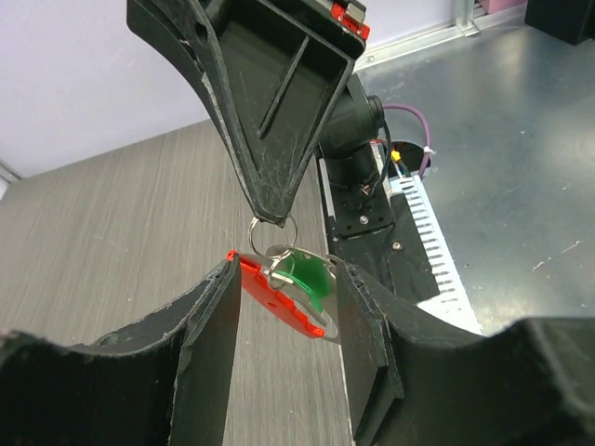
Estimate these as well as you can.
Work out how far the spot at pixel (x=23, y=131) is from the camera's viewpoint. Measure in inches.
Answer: Around 29.4in.
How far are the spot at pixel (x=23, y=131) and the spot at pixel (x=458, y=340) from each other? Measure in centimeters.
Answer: Roughly 92.9cm.
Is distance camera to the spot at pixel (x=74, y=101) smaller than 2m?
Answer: yes
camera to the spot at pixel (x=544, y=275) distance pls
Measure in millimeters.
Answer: It's 359mm away.
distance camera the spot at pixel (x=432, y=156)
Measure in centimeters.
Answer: Its depth is about 48.8cm.
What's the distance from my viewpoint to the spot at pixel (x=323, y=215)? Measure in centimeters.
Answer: Depth: 49.1cm.
